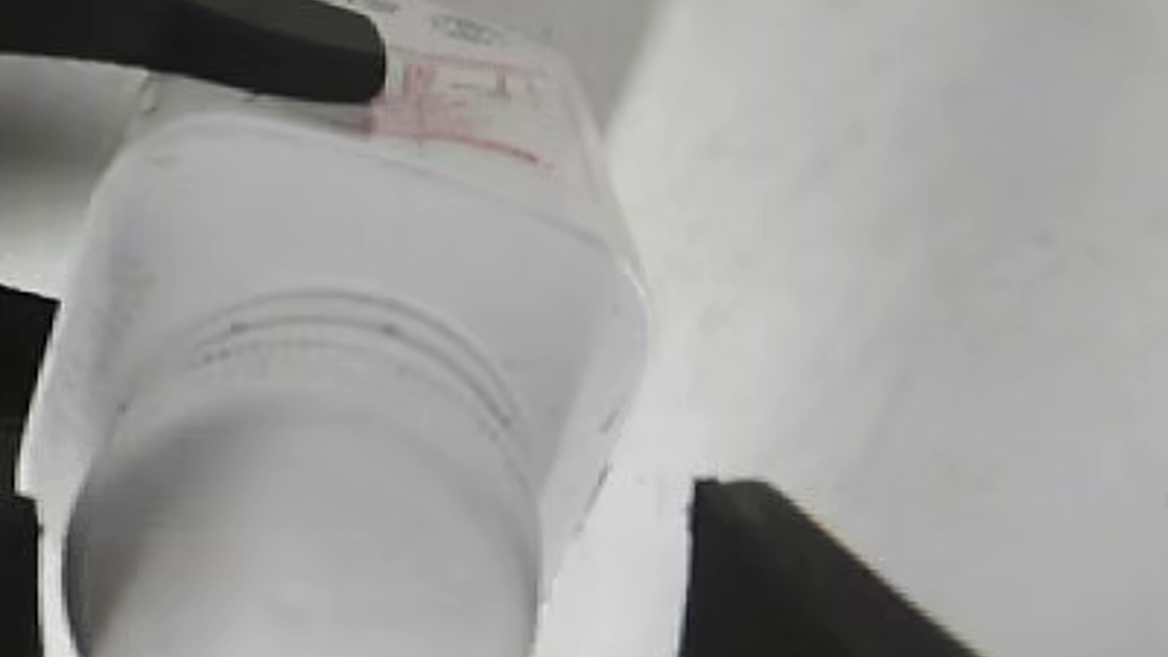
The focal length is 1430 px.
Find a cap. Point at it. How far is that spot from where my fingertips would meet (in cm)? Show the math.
Where the fingertips would meet: at (363, 592), depth: about 12.1 cm
Cap: at (305, 611), depth: about 11.7 cm
Forward = object depth - fingertip depth = 11.7 - 12.1 = -0.4 cm
Right of the fingertips: about -0.5 cm
Down from the fingertips: about 0.1 cm
Total distance = sqrt(forward^2 + right^2 + down^2) = sqrt((-0.4)^2 + (-0.5)^2 + 0.1^2) = 0.6 cm
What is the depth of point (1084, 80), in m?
0.22
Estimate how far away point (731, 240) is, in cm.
23.0
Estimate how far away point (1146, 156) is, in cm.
21.9
